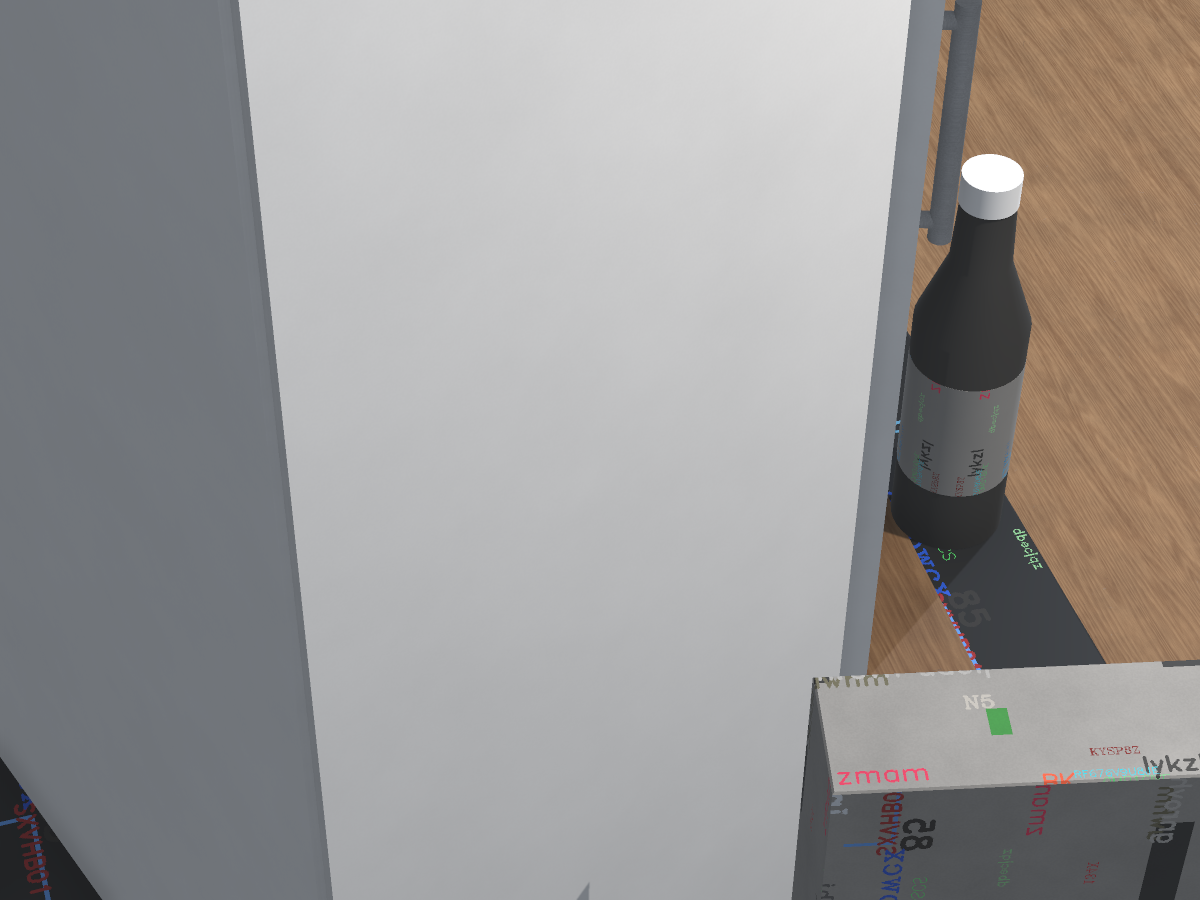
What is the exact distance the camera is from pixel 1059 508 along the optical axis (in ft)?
7.524

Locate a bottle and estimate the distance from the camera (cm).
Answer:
[965, 370], 132.1 cm

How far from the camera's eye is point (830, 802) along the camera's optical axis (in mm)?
935

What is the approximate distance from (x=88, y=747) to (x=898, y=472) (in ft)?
1.573

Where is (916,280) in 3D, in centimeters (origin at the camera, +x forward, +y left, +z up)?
(251.4, -30.3, 16.2)

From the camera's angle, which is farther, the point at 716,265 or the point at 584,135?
the point at 716,265

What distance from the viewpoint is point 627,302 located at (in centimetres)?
83.5

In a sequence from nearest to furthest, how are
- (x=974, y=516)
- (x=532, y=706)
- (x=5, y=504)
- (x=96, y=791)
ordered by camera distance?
(x=532, y=706)
(x=5, y=504)
(x=96, y=791)
(x=974, y=516)

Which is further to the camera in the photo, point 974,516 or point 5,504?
point 974,516

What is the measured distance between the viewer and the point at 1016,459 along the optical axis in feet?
7.669

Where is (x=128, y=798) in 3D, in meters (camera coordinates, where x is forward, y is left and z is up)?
(1.112, 0.199, -0.147)

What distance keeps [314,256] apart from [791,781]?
426 millimetres

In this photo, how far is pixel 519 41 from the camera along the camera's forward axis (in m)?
0.738

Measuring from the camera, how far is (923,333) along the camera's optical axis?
1.325 m

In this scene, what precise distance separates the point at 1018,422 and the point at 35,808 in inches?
50.70

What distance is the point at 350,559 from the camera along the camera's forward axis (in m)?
0.826

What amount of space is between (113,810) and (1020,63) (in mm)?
1841

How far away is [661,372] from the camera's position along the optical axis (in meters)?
0.868
